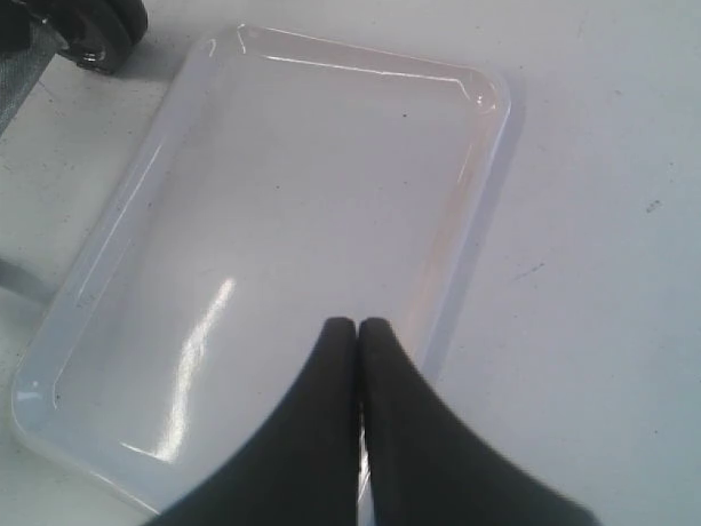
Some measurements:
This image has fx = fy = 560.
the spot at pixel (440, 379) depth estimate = 10 inches.
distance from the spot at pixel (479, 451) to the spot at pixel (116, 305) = 11 inches.
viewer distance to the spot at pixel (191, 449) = 11 inches.
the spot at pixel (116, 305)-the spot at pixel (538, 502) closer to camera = The spot at pixel (538, 502).
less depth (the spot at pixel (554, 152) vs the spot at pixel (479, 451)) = The spot at pixel (479, 451).
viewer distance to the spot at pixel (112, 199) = 13 inches.
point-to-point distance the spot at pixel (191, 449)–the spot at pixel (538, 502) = 9 inches.
